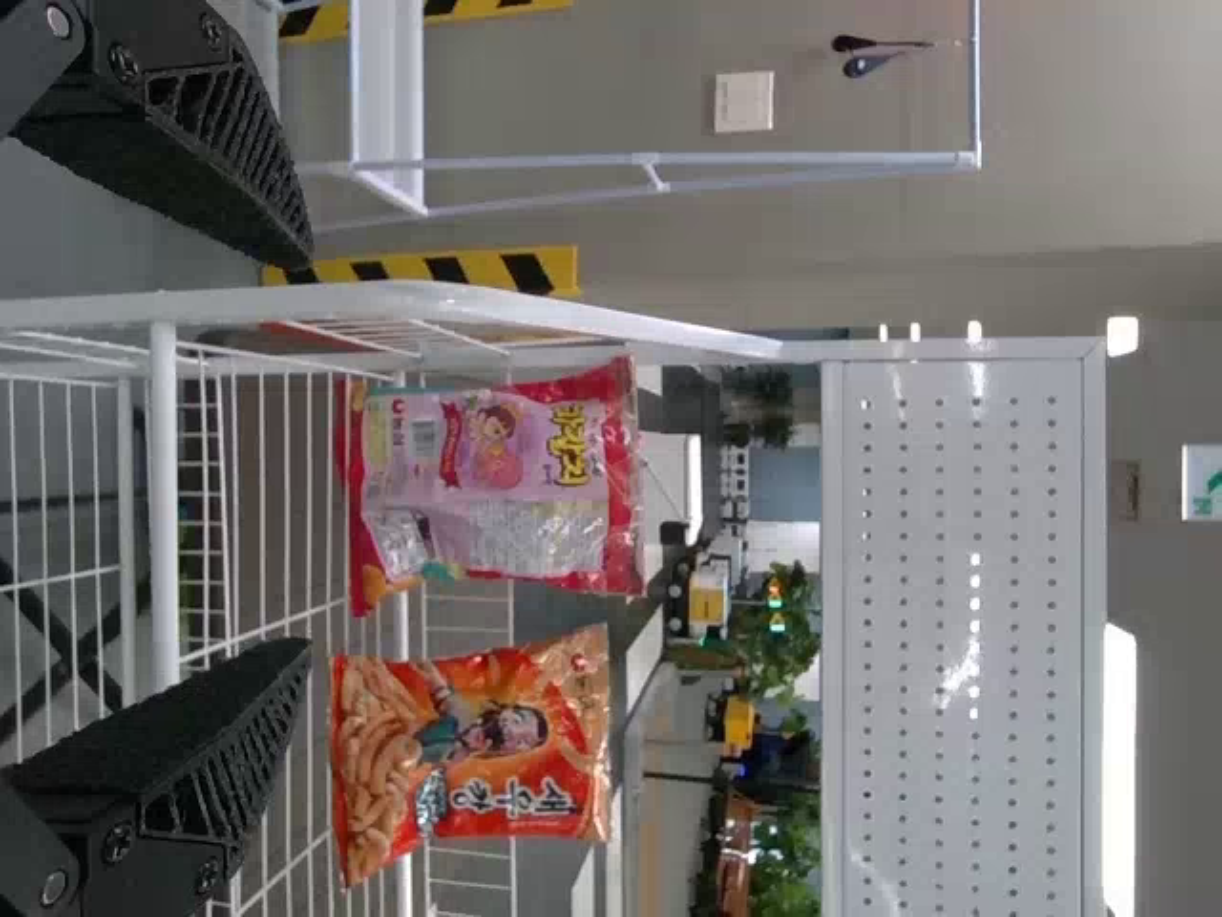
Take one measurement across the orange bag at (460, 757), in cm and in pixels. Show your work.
Real size ≈ 19.7 cm
Opposite edges: (333, 773), (606, 739)
Size in pixels = √((606 − 333)² + (773 − 739)²) = 275 px
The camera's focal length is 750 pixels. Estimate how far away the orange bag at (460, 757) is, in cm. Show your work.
Depth = focal length × real size ÷ size in pixels = 750 × 19.7 ÷ 275 = 53.7 cm
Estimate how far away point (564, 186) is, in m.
1.590
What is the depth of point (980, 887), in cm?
53.4
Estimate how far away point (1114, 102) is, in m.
1.384
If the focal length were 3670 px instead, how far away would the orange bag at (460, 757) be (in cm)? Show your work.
Depth = focal length × real size ÷ size in pixels = 3670 × 19.7 ÷ 275 = 262.9 cm
